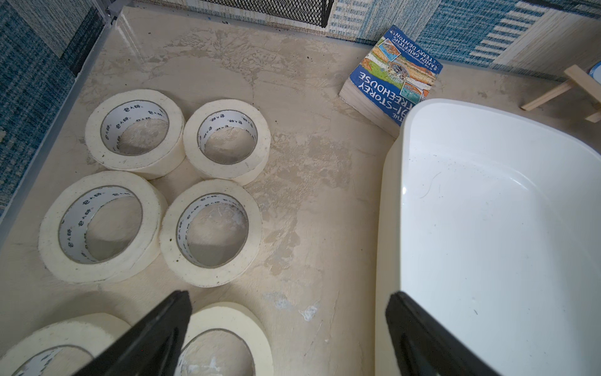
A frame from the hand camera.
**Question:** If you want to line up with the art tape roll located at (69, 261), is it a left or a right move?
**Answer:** left

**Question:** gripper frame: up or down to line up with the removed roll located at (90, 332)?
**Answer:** down

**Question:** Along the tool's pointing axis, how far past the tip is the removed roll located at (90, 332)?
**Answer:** 0.054 m

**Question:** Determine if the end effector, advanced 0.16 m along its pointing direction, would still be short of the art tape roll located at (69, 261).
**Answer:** no

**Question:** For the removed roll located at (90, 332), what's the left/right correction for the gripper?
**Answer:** left: 0.188 m

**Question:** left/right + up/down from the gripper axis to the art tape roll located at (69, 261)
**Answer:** left: 0.225 m; down: 0.074 m

